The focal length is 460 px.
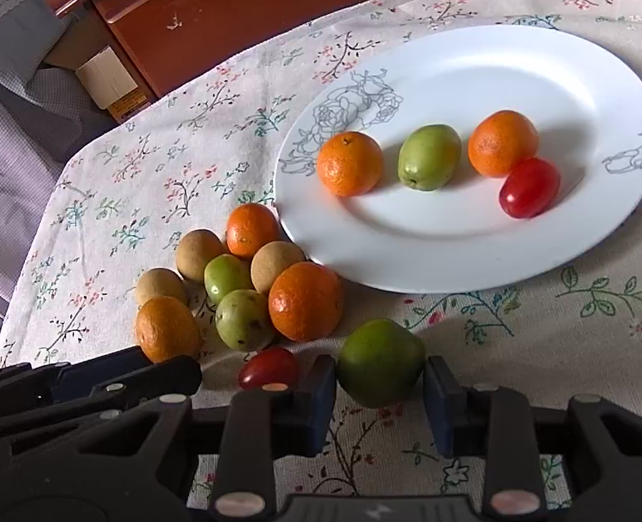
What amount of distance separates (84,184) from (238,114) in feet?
0.601

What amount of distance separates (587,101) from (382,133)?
0.384 feet

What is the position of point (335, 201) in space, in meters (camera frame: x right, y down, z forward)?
(0.007, -0.030, 0.235)

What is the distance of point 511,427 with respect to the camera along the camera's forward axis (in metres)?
0.076

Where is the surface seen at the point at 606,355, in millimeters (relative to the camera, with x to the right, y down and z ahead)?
(101, 34, 143)

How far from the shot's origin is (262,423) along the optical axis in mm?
83

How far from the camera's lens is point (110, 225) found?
345mm

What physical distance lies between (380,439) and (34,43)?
661mm

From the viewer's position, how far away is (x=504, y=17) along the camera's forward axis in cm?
27.8

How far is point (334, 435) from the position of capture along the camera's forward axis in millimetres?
172

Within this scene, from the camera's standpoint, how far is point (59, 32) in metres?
0.558

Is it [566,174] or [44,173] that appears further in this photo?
[44,173]

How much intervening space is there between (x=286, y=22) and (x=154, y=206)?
0.200 m

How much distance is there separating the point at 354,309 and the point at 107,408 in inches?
4.32

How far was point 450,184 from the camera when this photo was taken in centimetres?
21.7

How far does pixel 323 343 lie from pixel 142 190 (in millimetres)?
233

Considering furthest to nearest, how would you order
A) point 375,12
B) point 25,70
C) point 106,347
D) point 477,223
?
point 25,70 → point 375,12 → point 106,347 → point 477,223

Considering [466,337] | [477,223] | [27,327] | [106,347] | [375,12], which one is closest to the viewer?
[466,337]

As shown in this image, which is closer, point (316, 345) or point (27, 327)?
point (316, 345)

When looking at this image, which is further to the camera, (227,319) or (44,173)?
(44,173)

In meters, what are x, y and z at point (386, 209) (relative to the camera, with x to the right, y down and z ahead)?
(0.031, -0.025, 0.225)

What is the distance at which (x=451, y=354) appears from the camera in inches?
6.75

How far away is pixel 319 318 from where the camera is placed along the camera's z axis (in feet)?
0.603
